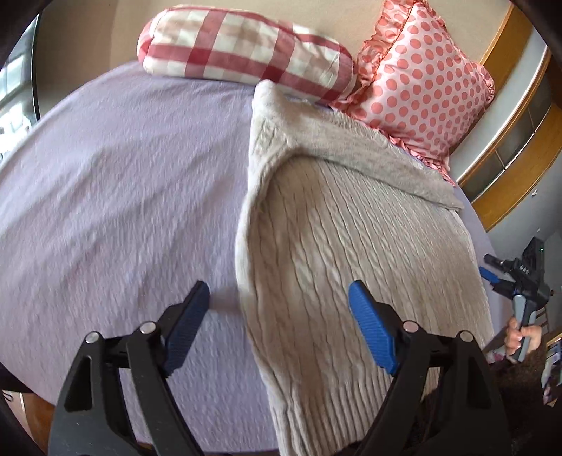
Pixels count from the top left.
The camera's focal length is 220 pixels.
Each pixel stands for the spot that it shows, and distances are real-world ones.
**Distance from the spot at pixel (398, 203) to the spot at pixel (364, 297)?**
0.219 meters

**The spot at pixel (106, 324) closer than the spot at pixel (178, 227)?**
yes

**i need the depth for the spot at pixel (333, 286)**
0.148 meters

